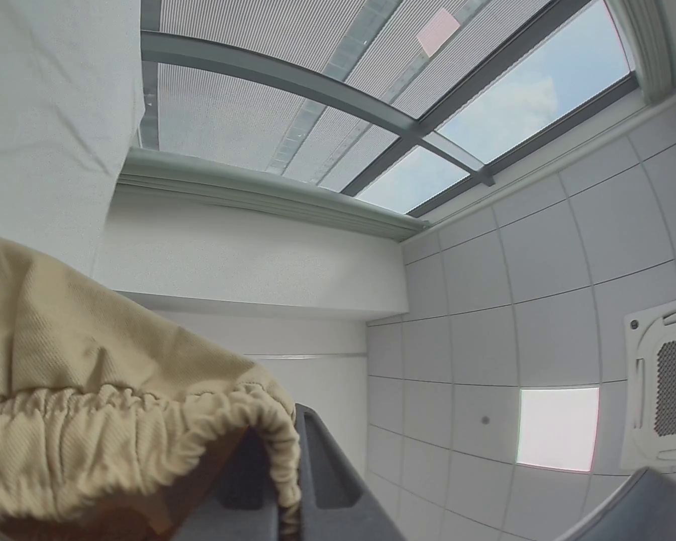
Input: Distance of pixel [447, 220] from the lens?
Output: Approximately 2.488 m.
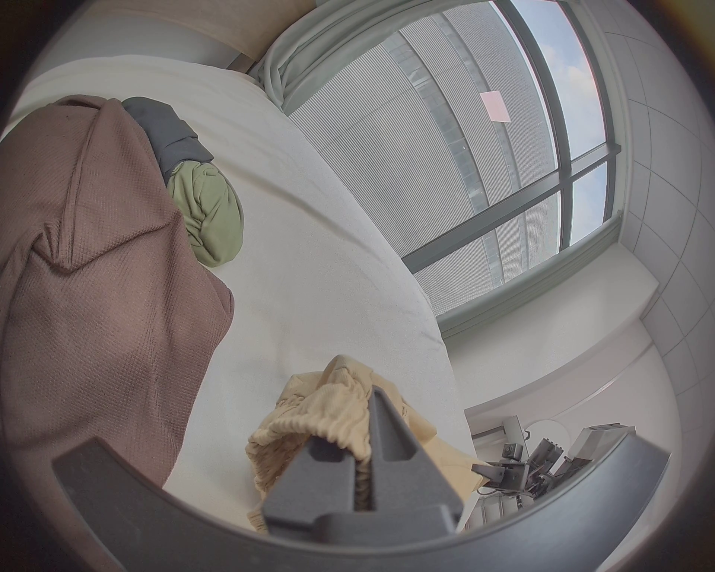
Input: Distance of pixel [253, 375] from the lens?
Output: Approximately 0.168 m.
